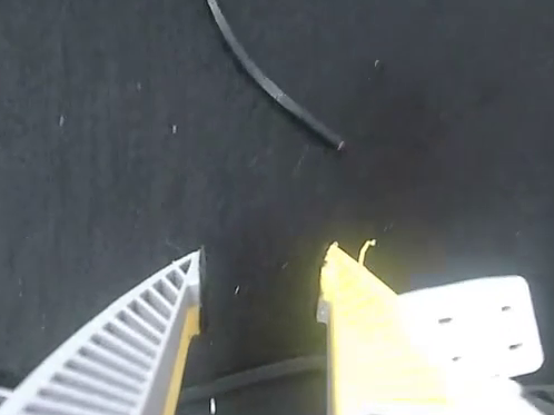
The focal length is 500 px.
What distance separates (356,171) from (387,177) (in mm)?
12

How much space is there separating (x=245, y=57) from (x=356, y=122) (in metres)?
0.05

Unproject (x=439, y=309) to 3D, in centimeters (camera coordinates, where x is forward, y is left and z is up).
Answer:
(16.3, -5.1, -3.2)

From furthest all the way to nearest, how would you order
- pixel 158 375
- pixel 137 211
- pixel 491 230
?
pixel 491 230, pixel 137 211, pixel 158 375

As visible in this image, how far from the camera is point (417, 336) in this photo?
0.320ft

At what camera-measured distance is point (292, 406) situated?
16.6 cm

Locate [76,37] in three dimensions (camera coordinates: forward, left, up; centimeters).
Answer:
(17.5, 7.1, 6.0)

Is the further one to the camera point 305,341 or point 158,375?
point 305,341

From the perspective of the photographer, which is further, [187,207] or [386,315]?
[187,207]

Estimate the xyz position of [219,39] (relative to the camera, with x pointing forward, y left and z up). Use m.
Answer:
(0.187, 0.021, 0.063)

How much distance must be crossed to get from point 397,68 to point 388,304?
12.5cm

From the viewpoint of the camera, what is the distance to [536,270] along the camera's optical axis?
0.642 ft

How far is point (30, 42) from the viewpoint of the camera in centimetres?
17.1

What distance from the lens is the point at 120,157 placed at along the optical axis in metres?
0.17

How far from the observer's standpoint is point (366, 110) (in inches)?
7.65

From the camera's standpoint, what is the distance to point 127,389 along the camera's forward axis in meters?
0.08

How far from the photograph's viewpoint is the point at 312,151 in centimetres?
18.6

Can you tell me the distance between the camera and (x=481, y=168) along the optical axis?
0.656 ft

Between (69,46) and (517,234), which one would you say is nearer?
(69,46)

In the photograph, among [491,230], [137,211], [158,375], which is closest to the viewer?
[158,375]

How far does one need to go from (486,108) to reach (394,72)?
0.04m

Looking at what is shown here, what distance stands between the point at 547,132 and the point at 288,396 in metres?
0.15
